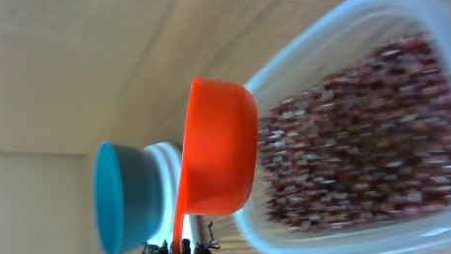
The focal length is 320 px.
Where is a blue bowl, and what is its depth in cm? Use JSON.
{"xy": [126, 188], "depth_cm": 39.5}
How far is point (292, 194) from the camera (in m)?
0.220
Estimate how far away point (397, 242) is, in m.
0.136
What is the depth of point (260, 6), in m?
0.320
